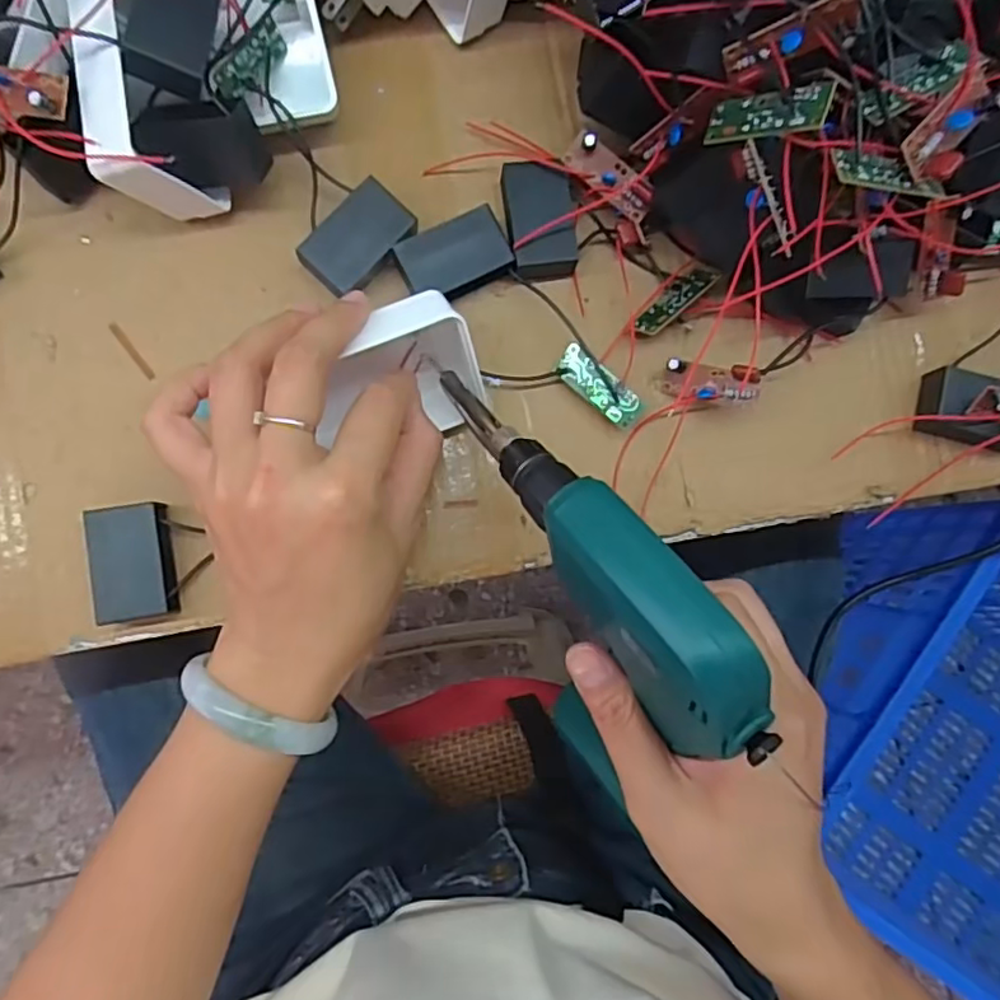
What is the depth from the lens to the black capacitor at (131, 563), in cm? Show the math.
Opposite edges: (124, 504), (139, 623)
Actual span across the line of sight ≈ 5.1 cm
Span in pixels = √((139 − 124)² + (623 − 504)²) = 120 px
Focal length ≈ 710 px
Distance from the camera = focal length × actual span ÷ span in pixels = 710 × 5.1 ÷ 120 = 30.2 cm
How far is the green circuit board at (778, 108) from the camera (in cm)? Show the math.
Opposite edges: (708, 124), (832, 104)
Actual span across the line of sight ≈ 4.5 cm
Span in pixels = √((832 − 708)² + (124 − 104)²) = 126 px
Distance from the camera = focal length × actual span ÷ span in pixels = 710 × 4.5 ÷ 126 = 25.4 cm
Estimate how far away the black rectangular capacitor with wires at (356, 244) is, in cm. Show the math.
Opposite edges: (395, 197), (317, 279)
Actual span across the line of sight ≈ 5.1 cm
Span in pixels = √((395 − 317)² + (279 − 197)²) = 113 px
Distance from the camera = focal length × actual span ÷ span in pixels = 710 × 5.1 ÷ 113 = 32.0 cm
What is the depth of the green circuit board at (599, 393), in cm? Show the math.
Opposite edges: (562, 355), (638, 419)
Actual span across the line of sight ≈ 4.6 cm
Span in pixels = √((638 − 562)² + (419 − 355)²) = 99 px
Distance from the camera = focal length × actual span ÷ span in pixels = 710 × 4.6 ÷ 99 = 33.0 cm
